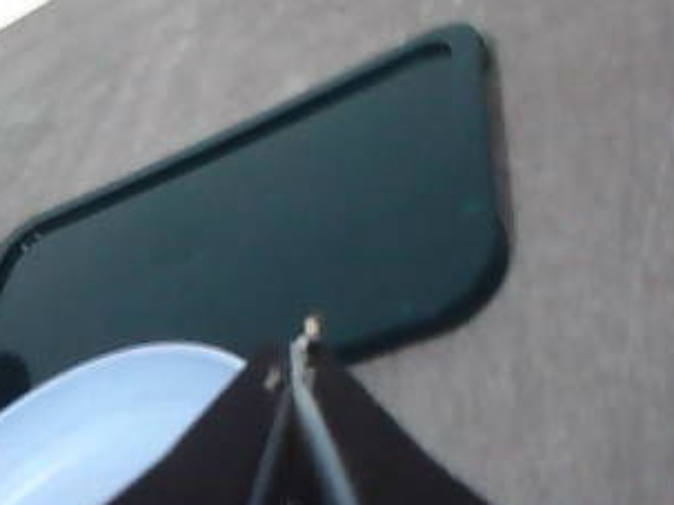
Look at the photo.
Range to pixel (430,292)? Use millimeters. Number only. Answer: 311
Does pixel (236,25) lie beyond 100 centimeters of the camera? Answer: no
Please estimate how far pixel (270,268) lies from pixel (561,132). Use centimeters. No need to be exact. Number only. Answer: 11
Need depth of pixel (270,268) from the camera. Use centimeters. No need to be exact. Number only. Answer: 37
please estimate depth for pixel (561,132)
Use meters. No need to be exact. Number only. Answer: 0.34
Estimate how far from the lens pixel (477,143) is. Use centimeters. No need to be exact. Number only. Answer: 35
